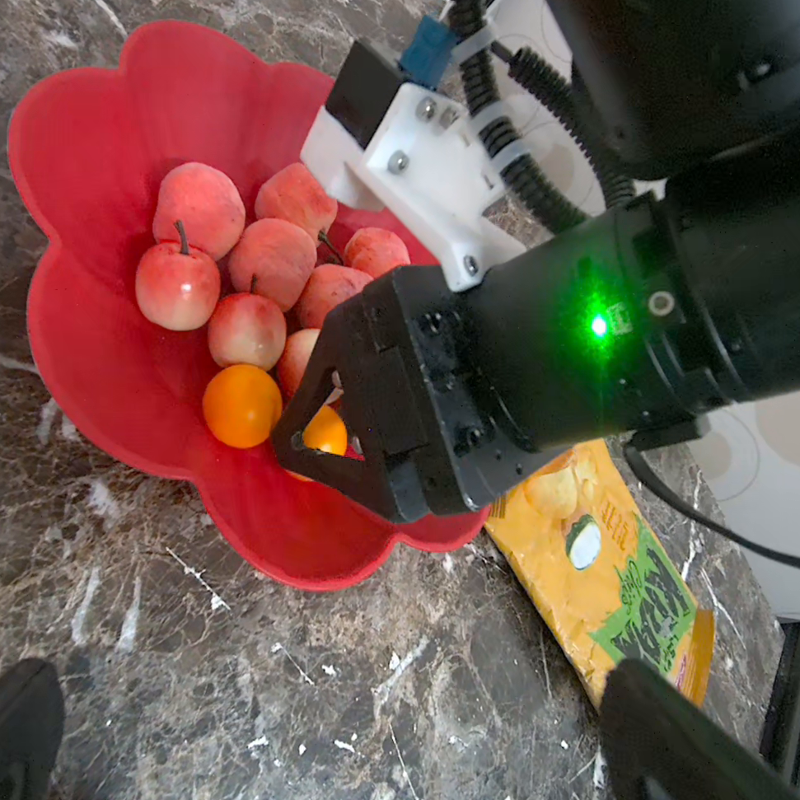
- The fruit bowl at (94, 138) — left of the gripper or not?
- Yes.
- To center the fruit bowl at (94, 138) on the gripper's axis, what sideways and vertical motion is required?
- Left by 9.4cm, up by 6.7cm.
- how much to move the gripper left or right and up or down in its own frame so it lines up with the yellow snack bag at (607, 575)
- Right by 17.4cm, down by 17.2cm.
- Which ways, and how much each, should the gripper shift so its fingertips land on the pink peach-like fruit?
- Left by 2.6cm, up by 1.7cm, forward by 18.9cm.
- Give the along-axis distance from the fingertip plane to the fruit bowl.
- Around 17.6cm.
